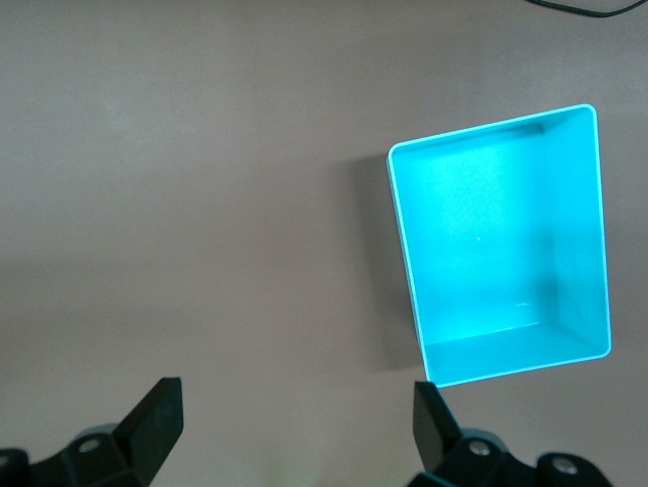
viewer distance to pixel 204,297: 23.8 in
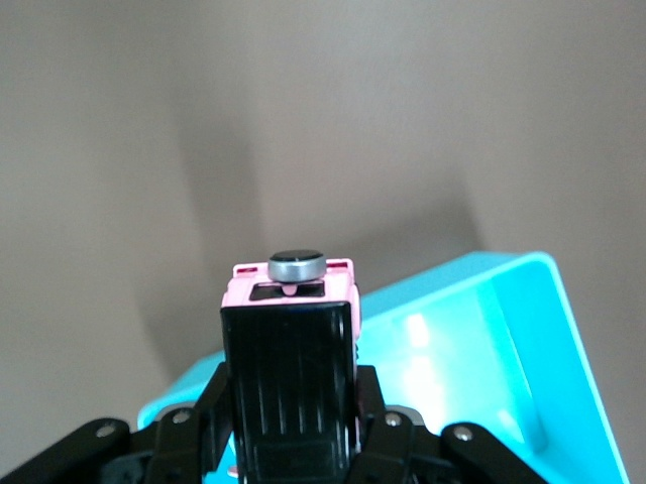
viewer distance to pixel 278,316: 5.1 in
